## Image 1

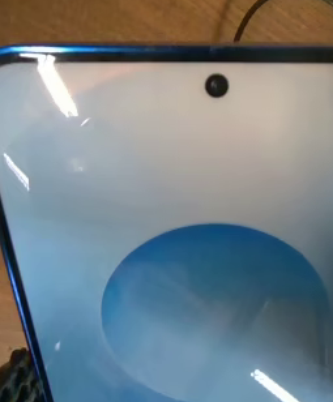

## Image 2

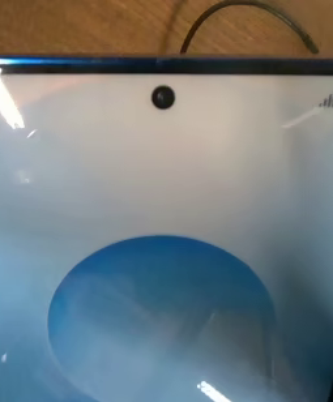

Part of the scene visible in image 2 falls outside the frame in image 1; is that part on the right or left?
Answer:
right
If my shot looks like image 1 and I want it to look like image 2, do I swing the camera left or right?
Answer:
right
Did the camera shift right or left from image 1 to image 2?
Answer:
right
